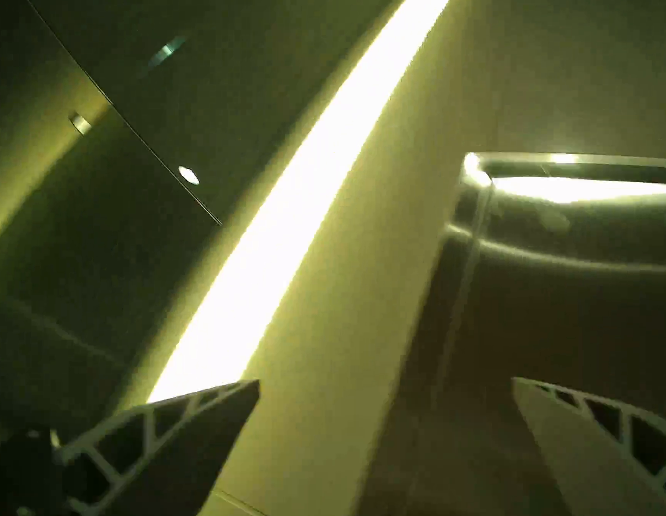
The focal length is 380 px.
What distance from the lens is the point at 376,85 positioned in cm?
45.4

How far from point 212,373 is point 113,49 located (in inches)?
37.62

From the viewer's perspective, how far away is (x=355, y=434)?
0.22 meters

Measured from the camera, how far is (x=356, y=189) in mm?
370

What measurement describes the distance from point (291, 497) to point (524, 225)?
0.790ft

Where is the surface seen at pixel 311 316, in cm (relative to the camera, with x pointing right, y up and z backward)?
(-1.8, -4.5, -29.3)

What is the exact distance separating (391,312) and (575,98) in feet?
0.92

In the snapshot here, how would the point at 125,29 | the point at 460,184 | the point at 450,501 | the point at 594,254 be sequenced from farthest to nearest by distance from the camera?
the point at 125,29 → the point at 460,184 → the point at 594,254 → the point at 450,501

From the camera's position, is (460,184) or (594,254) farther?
(460,184)

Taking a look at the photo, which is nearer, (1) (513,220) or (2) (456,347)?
(2) (456,347)

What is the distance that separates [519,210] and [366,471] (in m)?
0.21

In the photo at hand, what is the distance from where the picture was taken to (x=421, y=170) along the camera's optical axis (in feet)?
1.14

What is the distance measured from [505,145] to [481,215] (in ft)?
0.30

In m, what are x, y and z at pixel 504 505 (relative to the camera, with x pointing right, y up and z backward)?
(0.082, -0.123, -0.158)

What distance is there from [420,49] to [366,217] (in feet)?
1.05

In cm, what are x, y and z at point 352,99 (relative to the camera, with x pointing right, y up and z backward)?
(2.0, 18.0, -42.5)

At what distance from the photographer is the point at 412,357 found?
0.23 metres

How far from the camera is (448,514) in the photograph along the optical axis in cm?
16.7

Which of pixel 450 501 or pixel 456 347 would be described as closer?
pixel 450 501

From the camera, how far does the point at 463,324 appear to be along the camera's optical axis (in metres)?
0.23

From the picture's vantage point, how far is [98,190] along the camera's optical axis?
679 mm

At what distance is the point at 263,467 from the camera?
0.23m

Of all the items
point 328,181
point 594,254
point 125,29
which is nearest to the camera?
point 594,254
